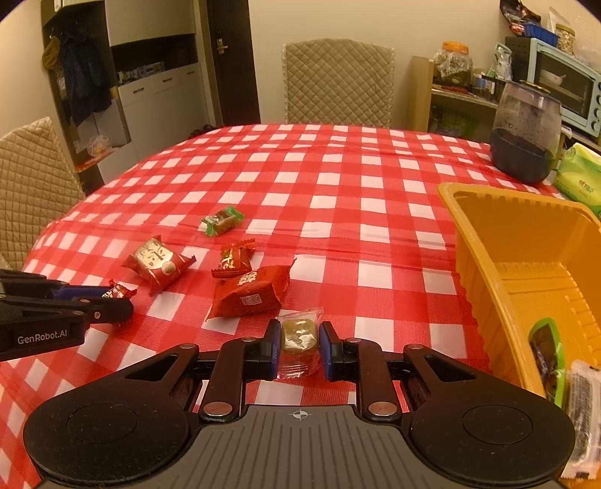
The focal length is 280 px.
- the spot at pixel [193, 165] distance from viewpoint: 16.3 inches.
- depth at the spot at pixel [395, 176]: 13.4 inches.
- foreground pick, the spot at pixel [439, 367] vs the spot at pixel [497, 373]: The spot at pixel [439, 367].
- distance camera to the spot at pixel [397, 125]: 43.6 inches.
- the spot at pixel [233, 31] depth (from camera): 84.7 inches.
